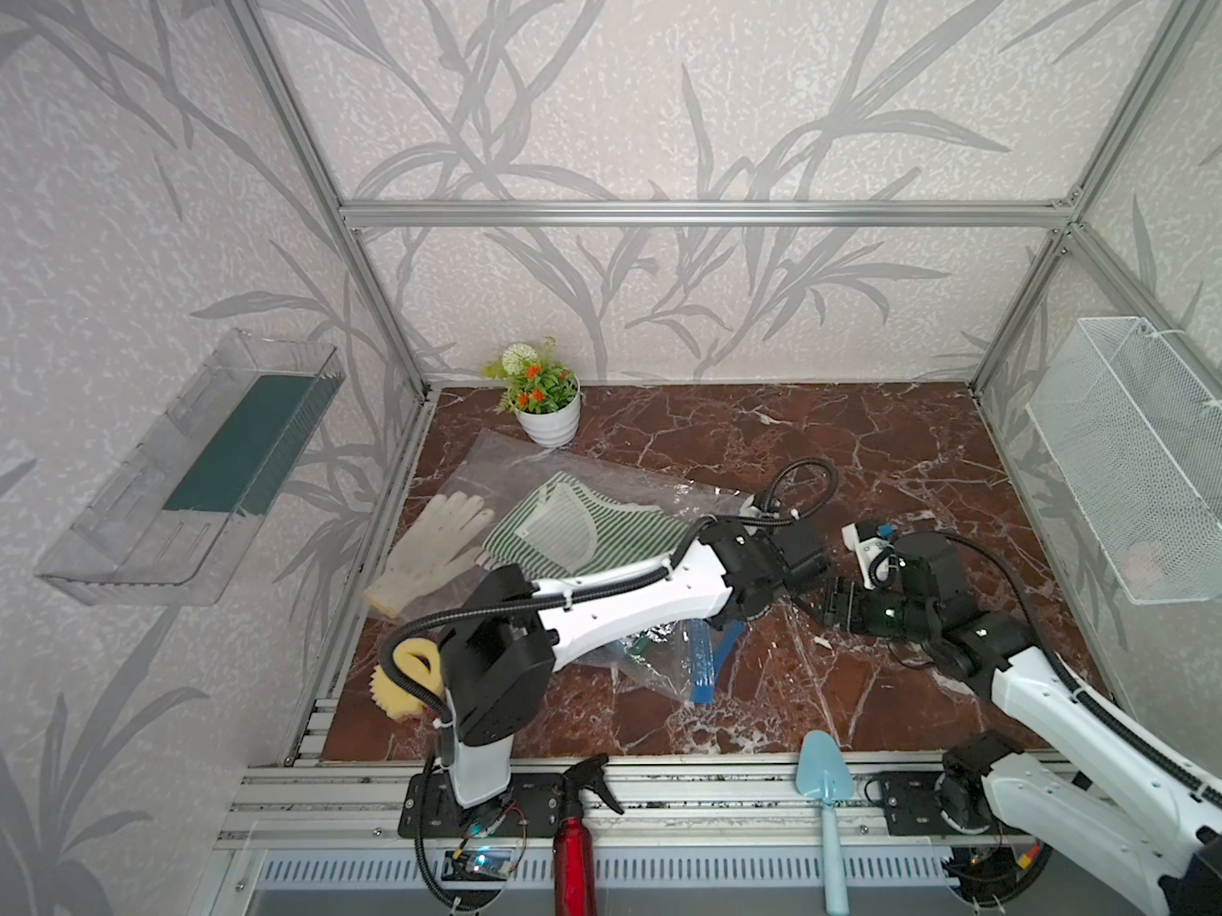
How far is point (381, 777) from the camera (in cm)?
78.5
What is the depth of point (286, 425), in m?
0.680
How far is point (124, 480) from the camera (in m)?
0.615
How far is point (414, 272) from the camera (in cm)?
106.5
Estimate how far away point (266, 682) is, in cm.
82.3
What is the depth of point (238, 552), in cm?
61.9
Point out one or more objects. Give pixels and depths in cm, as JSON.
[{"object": "white work glove", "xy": [448, 522], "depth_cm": 101.6}, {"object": "red spray bottle", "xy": [574, 850], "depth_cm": 69.5}, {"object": "aluminium cage frame", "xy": [261, 812], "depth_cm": 76.3}]
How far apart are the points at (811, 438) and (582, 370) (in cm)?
49.3
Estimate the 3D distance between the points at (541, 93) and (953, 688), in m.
1.040
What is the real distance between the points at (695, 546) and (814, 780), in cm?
42.1
